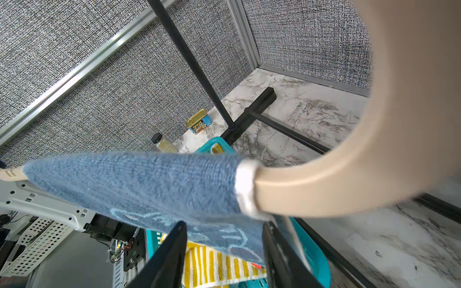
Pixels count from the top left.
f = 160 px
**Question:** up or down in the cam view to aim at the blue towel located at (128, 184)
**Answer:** up

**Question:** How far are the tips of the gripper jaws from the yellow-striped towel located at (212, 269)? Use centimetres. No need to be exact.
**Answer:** 27

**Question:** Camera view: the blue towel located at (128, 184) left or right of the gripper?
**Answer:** left

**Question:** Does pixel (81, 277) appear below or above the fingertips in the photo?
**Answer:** below

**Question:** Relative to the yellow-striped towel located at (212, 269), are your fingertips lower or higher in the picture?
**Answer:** higher

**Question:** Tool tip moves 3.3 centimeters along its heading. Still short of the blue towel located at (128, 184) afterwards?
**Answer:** no

